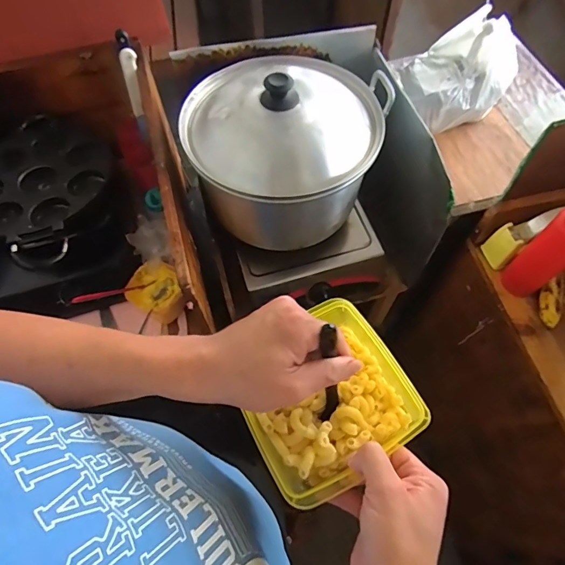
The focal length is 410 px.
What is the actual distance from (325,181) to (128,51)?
449 mm

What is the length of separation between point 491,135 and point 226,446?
3.135ft

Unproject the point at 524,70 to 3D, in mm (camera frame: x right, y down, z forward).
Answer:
(654, -571, 1113)

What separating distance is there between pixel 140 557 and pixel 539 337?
27.91 inches

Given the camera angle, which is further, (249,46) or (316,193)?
(249,46)

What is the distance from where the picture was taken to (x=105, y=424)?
13.36 inches

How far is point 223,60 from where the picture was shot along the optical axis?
2.422 feet

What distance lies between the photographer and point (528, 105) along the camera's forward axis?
3.535 ft

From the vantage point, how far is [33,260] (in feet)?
2.23

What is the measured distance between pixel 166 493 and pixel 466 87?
3.194ft

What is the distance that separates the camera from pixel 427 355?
107.7 centimetres

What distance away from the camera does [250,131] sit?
0.62 m

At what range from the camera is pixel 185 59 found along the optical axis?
28.67 inches

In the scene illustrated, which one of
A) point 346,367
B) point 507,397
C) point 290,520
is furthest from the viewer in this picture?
point 290,520

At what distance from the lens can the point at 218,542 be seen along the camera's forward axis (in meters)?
0.32

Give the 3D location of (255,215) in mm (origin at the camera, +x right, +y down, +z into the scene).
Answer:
(-47, -116, 712)

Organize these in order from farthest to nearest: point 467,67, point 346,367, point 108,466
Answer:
1. point 467,67
2. point 346,367
3. point 108,466

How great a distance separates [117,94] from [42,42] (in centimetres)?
20.4

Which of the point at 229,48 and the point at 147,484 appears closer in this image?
the point at 147,484

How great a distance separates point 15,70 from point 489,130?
1055 millimetres

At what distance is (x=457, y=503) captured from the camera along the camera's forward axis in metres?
1.08

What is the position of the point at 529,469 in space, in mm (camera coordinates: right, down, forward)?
(473, 359, 790)

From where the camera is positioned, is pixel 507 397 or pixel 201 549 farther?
pixel 507 397
